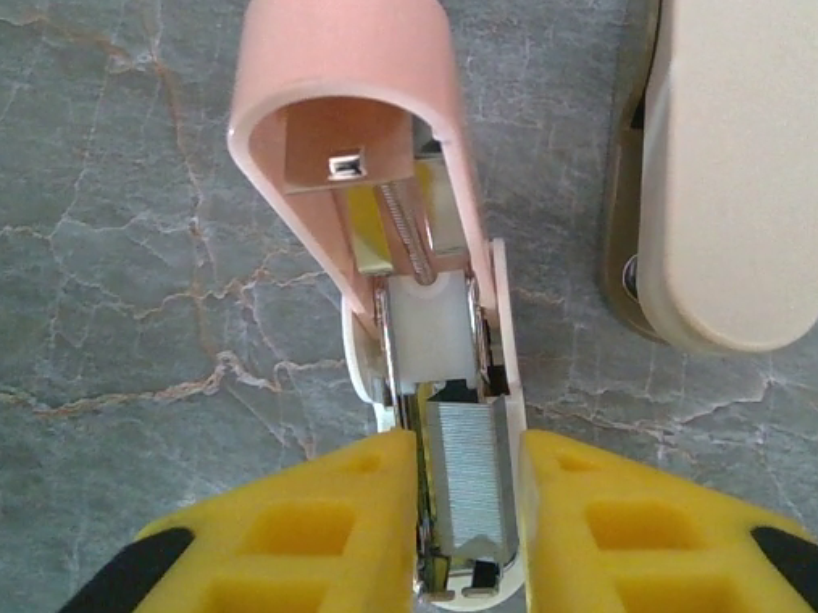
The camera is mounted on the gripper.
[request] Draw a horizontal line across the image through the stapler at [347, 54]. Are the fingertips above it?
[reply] No.
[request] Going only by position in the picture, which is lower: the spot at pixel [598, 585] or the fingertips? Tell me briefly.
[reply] In the picture, the spot at pixel [598, 585] appears lower than the fingertips.
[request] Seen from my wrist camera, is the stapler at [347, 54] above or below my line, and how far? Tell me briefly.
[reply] Go 62 millimeters up.
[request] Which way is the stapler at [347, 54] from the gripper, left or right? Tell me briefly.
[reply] Pretty sure it's left.
